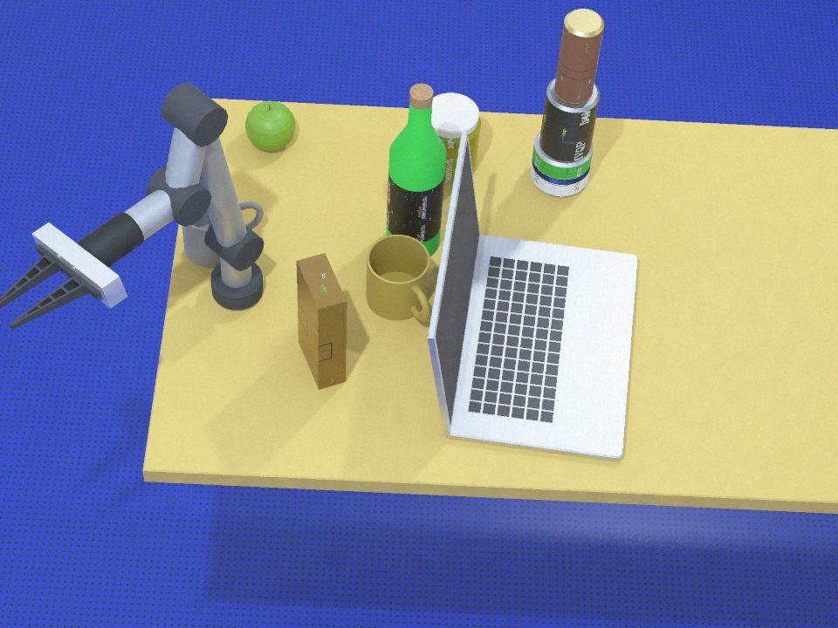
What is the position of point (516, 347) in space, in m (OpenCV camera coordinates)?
(0.131, 0.045, 2.340)

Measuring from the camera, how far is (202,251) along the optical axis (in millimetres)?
2387

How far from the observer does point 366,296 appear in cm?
239.1

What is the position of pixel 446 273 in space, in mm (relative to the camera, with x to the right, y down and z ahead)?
(34, -51, 2161)

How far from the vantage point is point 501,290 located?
7.858ft

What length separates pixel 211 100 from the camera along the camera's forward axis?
204.6 centimetres

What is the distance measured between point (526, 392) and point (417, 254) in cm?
24.6

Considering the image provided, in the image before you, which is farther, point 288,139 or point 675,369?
point 288,139

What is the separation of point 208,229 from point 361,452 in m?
0.36

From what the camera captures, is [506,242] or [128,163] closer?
[506,242]

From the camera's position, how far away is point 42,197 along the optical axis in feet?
11.33

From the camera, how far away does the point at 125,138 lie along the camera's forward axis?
355.8 centimetres

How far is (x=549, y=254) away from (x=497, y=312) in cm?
13.0

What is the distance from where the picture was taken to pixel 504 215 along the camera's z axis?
2.49 metres

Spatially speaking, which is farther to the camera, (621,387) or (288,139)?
(288,139)

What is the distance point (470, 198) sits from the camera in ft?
7.67

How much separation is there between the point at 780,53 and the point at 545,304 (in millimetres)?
1626
